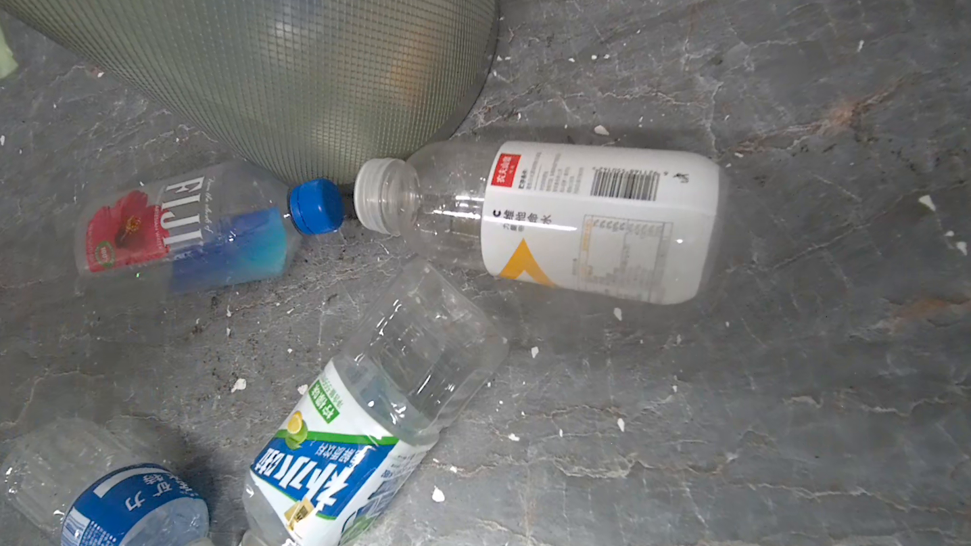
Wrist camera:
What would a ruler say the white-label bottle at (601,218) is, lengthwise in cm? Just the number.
18.6
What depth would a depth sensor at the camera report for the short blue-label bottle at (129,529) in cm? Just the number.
25.8
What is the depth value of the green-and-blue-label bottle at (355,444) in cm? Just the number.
22.2
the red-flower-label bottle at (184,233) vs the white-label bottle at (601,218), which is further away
red-flower-label bottle
